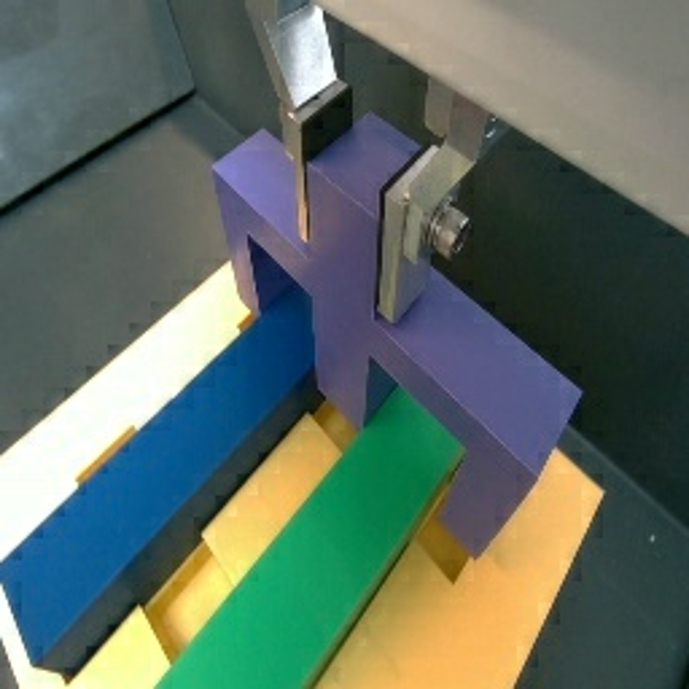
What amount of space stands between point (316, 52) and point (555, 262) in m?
0.197

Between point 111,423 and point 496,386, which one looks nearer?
point 496,386

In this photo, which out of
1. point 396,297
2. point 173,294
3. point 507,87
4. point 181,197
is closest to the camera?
point 507,87

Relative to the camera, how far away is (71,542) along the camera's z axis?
17.0 cm

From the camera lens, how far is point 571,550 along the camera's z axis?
198mm

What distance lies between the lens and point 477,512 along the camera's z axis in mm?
153

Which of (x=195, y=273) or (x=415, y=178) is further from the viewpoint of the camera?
(x=195, y=273)

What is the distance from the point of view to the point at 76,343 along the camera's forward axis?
313mm

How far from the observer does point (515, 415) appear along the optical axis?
0.416ft

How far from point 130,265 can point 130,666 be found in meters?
0.247

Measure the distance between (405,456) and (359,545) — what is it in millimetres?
37

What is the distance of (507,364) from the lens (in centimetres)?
13.5

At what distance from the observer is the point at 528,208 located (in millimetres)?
260

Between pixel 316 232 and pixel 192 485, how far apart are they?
0.100m

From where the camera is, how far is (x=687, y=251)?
0.679 ft

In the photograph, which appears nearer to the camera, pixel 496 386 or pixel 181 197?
pixel 496 386

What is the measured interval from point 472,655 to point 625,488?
159mm

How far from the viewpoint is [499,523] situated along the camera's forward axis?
146mm

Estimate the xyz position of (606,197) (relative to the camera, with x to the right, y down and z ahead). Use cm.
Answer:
(14.6, -5.9, 22.5)

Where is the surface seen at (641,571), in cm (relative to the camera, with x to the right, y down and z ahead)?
(17.9, 10.1, 24.5)

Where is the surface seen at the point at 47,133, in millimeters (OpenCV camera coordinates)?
(-272, -149, 391)

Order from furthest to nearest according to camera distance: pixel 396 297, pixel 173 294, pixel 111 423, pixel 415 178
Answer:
pixel 173 294 > pixel 111 423 > pixel 396 297 > pixel 415 178

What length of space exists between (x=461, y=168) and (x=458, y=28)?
39 mm
